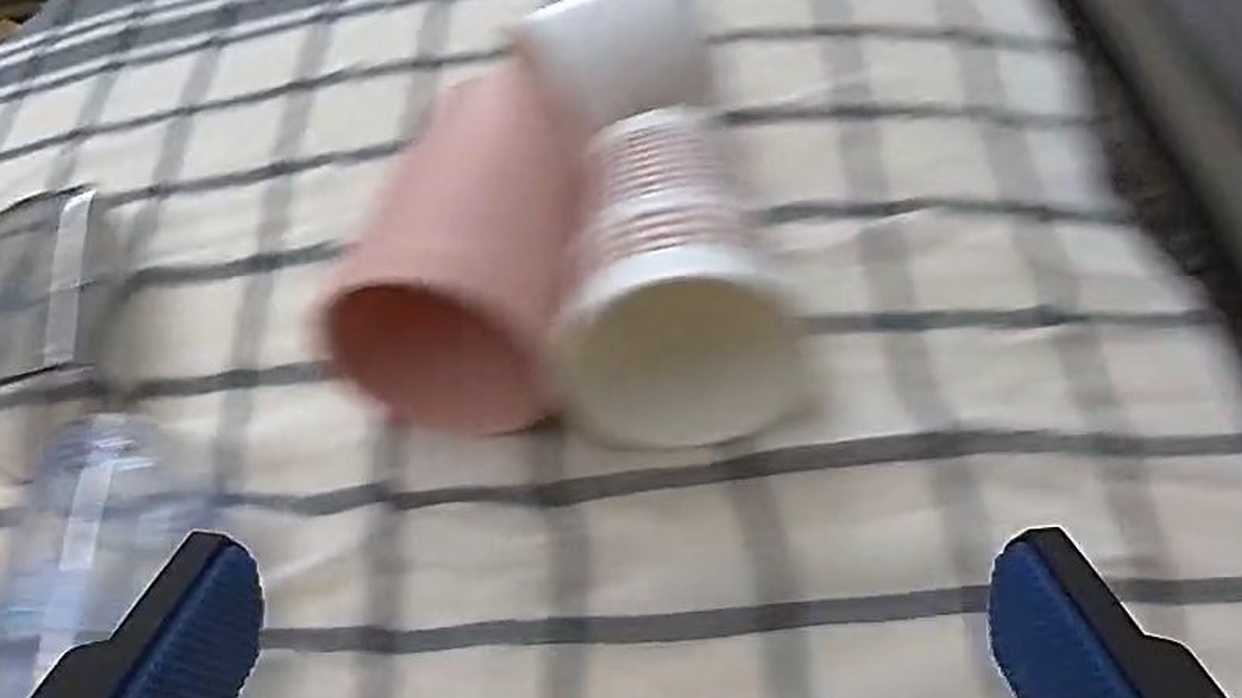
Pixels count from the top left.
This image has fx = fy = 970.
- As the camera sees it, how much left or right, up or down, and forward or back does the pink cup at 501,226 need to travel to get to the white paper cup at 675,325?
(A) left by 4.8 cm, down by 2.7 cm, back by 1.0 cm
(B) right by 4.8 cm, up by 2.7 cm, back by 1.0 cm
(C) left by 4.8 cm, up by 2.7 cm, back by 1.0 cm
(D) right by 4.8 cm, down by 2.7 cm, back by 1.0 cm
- D
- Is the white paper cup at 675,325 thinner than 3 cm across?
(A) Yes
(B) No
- B
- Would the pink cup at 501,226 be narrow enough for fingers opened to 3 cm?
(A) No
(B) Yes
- A
